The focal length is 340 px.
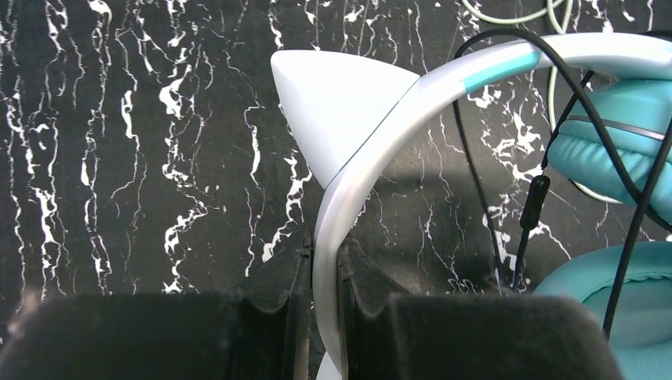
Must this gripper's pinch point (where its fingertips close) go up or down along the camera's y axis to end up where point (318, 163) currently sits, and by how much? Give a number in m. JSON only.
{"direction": "up", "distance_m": 0.028}

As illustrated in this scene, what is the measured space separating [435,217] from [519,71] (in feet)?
0.77

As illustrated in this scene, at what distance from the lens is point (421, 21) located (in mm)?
329

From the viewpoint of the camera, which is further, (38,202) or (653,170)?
(38,202)

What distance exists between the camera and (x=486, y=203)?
0.32 meters

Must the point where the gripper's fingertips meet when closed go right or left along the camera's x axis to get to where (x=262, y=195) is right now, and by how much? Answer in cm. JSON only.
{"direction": "left", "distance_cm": 6.5}

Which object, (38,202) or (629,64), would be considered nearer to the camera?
(629,64)

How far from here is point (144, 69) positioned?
1.209 ft

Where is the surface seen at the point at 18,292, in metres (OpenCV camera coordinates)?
(-0.352, 0.112, 0.383)

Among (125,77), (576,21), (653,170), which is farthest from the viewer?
(125,77)

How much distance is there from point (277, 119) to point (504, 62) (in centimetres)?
27.2

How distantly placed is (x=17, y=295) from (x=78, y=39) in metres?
0.30

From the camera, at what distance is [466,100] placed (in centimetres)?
32.2

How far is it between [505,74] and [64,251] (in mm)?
455

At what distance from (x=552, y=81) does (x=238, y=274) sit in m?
0.35

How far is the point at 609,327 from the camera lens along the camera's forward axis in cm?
13.8

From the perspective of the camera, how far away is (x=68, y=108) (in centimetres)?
38.0

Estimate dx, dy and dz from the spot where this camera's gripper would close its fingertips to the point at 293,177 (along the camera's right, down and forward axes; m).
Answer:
(-0.034, -0.033, 0.193)

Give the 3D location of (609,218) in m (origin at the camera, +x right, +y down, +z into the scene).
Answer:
(0.249, 0.023, 0.302)

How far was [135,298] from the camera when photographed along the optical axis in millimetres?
34

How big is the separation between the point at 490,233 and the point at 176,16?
39.0 cm

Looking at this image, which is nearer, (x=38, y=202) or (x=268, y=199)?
(x=268, y=199)

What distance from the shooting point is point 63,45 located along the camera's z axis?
1.256ft

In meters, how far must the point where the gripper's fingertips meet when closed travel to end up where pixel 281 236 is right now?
0.20

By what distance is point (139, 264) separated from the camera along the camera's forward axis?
0.36 m

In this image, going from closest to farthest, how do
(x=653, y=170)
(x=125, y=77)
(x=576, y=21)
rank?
(x=653, y=170)
(x=576, y=21)
(x=125, y=77)

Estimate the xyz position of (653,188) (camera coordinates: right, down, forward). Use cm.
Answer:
(9.6, -0.1, 10.0)
